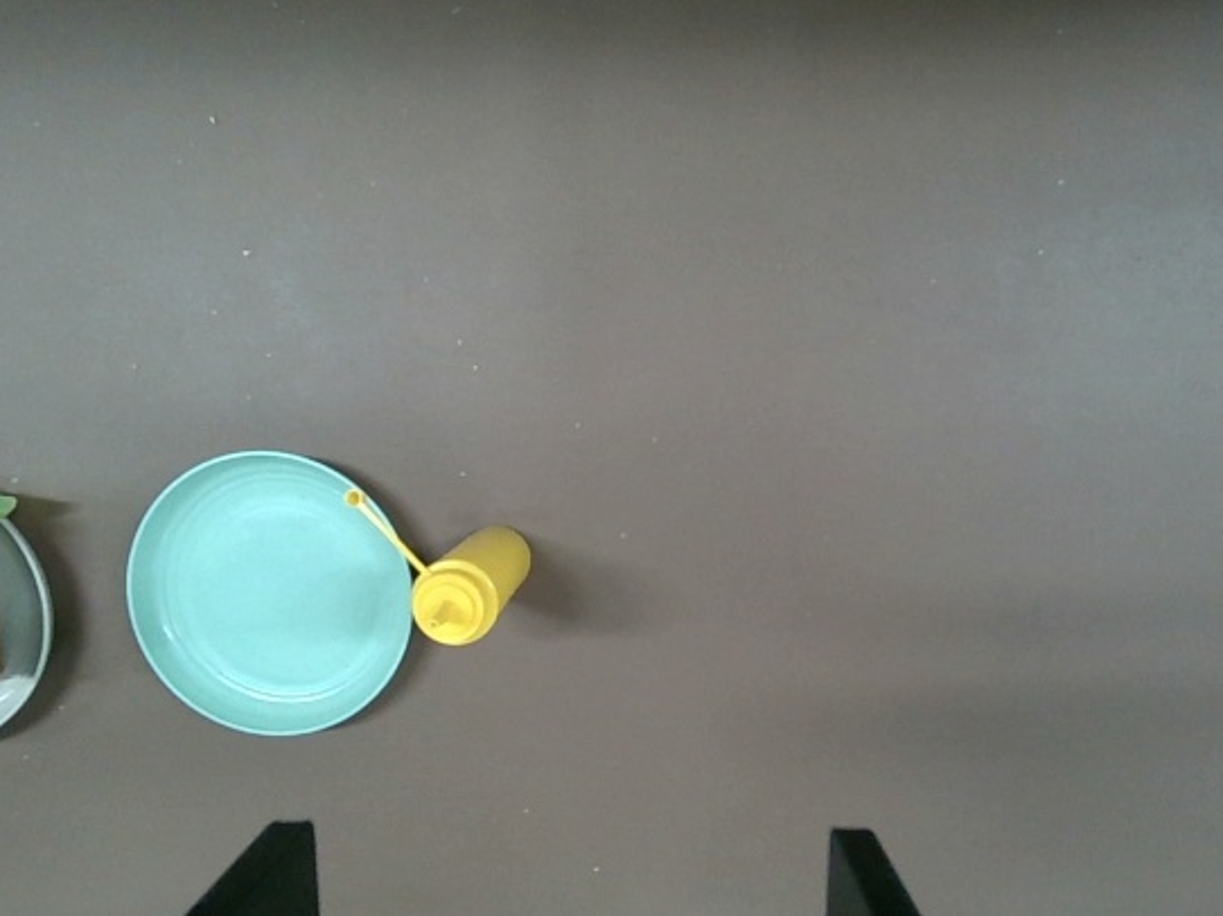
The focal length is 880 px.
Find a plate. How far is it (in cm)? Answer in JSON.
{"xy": [267, 594], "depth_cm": 60.9}
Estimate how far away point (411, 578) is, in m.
0.595
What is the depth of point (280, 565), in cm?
60.6
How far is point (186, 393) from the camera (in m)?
0.601
